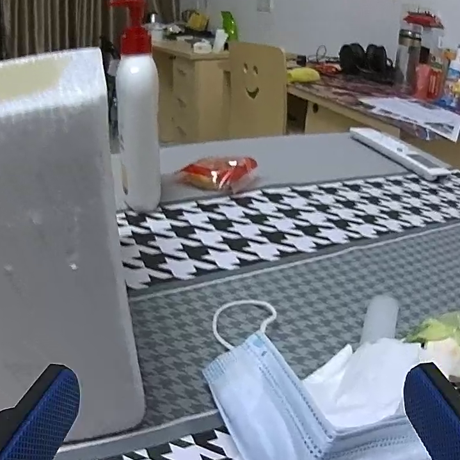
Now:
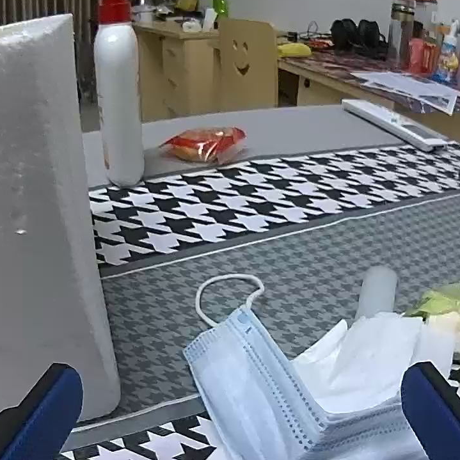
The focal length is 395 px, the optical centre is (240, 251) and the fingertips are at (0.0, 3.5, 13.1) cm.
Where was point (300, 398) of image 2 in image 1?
[311, 413]
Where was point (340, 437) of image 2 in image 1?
[345, 448]
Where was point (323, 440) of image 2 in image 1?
[331, 450]
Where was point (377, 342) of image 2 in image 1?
[379, 365]
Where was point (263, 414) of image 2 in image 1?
[277, 427]
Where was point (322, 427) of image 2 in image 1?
[330, 438]
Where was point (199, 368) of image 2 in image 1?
[218, 387]
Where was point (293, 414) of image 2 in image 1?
[305, 427]
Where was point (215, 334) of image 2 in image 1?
[233, 356]
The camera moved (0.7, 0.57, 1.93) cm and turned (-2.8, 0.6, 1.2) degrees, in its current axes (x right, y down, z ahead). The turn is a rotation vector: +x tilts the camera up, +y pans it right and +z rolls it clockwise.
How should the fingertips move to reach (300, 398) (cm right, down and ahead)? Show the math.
In image 1: (311, 413)
Lens distortion: too large to triangulate
Depth ≈ 12.9 cm
Right of the camera ≈ 2.1 cm
Down from the camera ≈ 5.1 cm
Offset = (right, down, depth) - fingertips = (2.1, 5.1, 12.9) - (0.0, 3.5, 13.1) = (2.1, 1.6, -0.2) cm
Between the fingers? maybe
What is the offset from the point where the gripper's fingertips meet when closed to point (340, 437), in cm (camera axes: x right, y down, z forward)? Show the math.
In image 1: (345, 448)
Lens distortion: too large to triangulate
Depth ≈ 11.8 cm
Right of the camera ≈ 3.3 cm
Down from the camera ≈ 6.2 cm
Offset = (right, down, depth) - fingertips = (3.3, 6.2, 11.8) - (0.0, 3.5, 13.1) = (3.3, 2.7, -1.3) cm
Between the fingers? no
